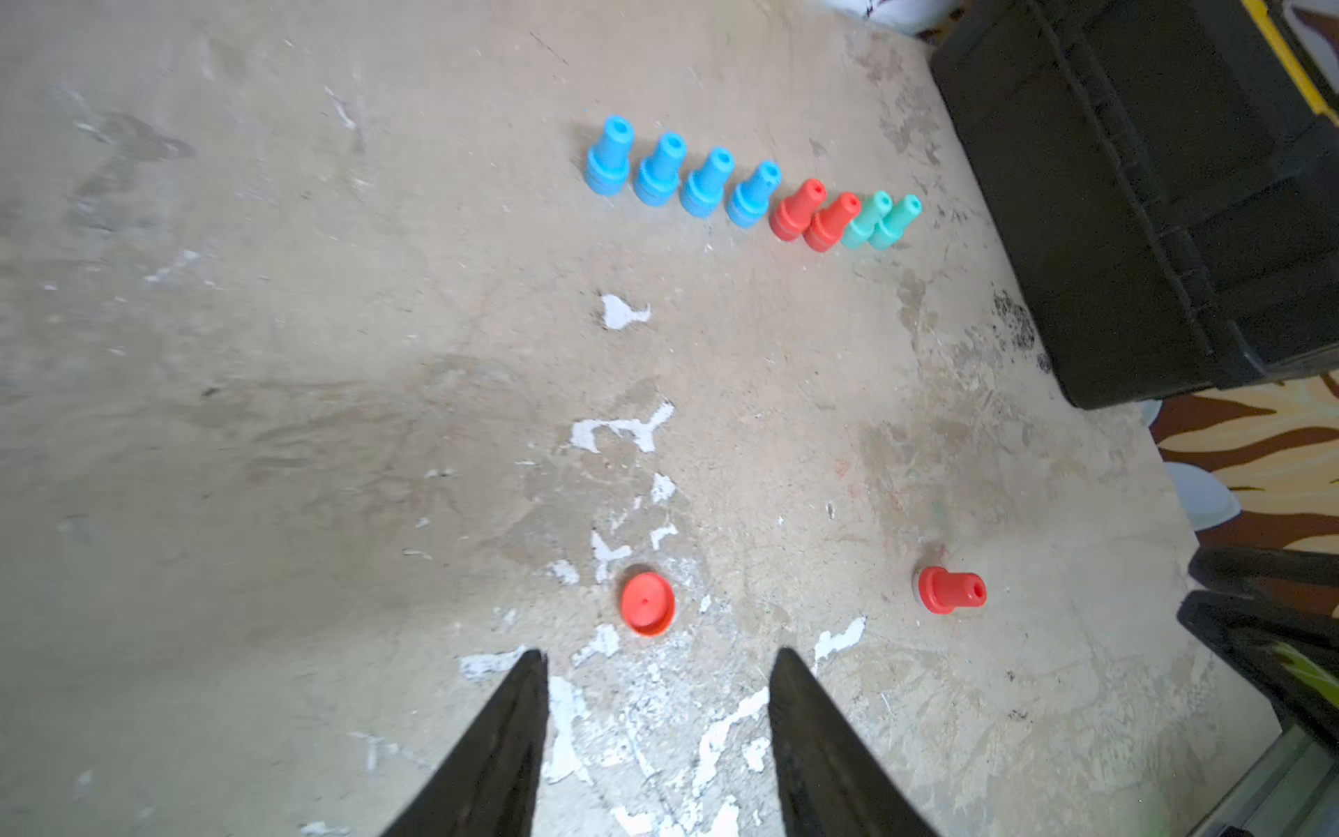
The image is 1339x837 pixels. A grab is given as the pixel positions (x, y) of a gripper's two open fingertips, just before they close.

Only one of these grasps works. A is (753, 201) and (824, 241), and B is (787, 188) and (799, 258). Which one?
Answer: B

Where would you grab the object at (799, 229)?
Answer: [[785, 193], [794, 251]]

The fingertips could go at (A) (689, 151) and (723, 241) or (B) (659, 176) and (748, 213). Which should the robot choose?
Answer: A

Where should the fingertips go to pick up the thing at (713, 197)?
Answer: [[685, 152], [710, 240]]

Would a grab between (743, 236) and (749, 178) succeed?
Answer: Yes

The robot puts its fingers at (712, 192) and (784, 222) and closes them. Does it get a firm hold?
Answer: No

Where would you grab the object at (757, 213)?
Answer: [[728, 167], [769, 245]]

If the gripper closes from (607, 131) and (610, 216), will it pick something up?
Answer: Yes

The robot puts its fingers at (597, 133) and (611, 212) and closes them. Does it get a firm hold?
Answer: Yes

